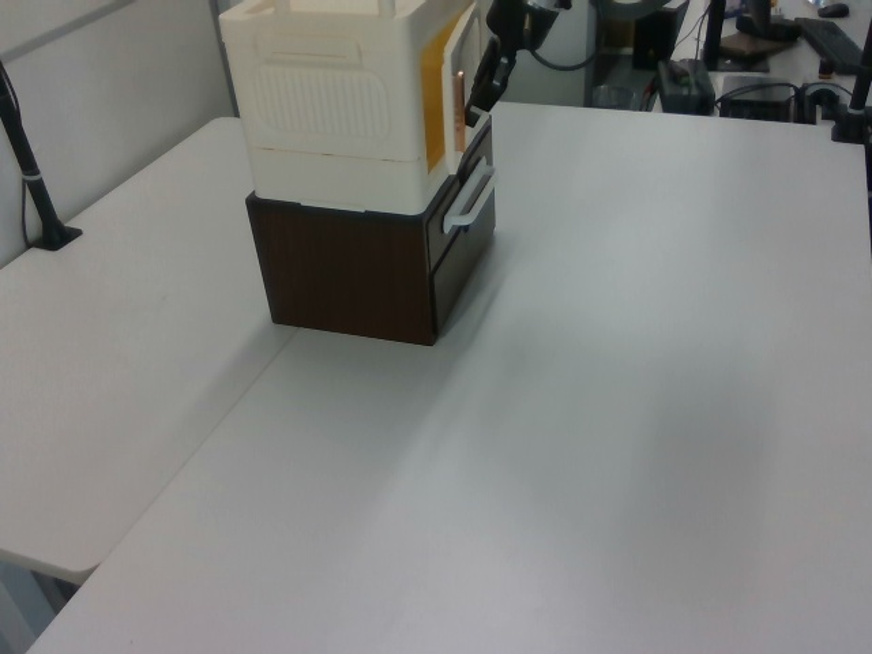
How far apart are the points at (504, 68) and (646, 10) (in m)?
0.204
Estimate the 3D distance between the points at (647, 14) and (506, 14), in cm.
18.7
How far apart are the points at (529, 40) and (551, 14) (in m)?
0.039
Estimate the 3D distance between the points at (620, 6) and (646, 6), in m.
0.025
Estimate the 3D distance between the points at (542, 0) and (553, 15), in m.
0.044
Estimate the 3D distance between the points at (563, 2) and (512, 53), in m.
0.081
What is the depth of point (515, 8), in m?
0.949
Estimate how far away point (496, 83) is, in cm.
98.1
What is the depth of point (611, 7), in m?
0.833
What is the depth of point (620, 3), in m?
0.822
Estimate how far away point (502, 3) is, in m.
0.959
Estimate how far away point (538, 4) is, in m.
0.946
